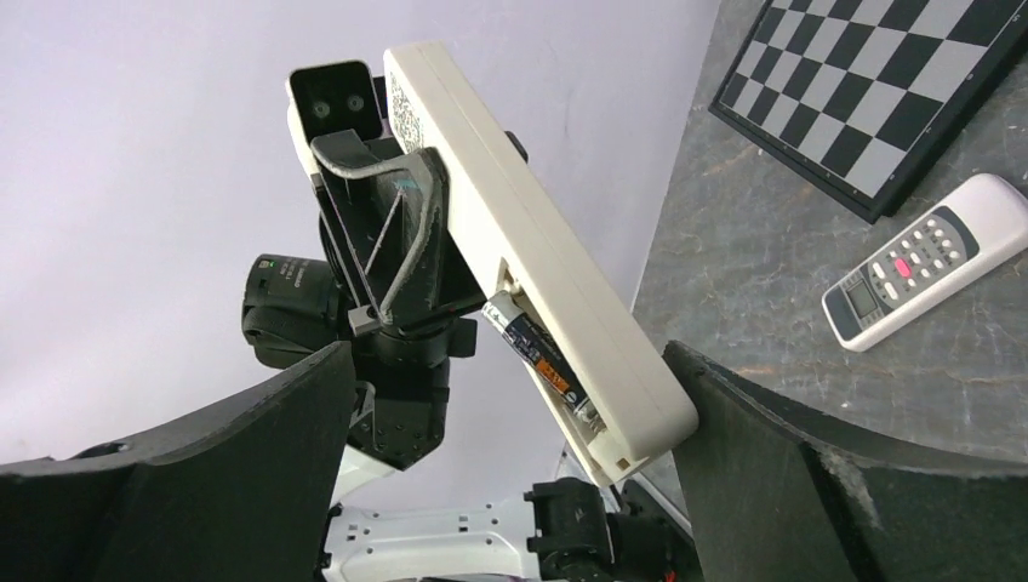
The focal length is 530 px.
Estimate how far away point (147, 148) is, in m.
0.661
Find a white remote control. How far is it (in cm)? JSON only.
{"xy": [969, 233], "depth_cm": 31.3}
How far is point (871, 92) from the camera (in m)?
0.405
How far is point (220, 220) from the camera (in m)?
0.688
